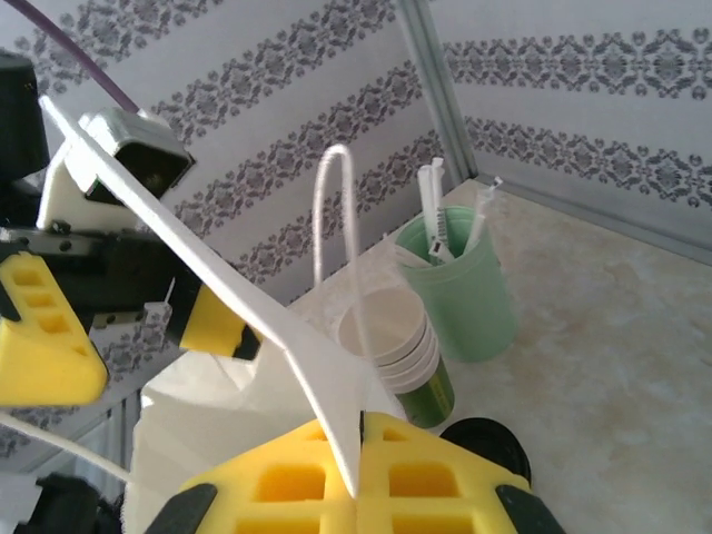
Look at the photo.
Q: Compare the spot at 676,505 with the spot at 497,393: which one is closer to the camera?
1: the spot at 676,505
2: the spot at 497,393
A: 1
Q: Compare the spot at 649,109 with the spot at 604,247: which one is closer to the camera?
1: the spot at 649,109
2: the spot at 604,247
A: 1
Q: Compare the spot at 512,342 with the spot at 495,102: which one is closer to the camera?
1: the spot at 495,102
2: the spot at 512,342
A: 2
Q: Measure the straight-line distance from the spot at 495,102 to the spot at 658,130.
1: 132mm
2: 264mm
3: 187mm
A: 2
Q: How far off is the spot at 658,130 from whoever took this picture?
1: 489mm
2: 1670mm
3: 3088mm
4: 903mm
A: 1
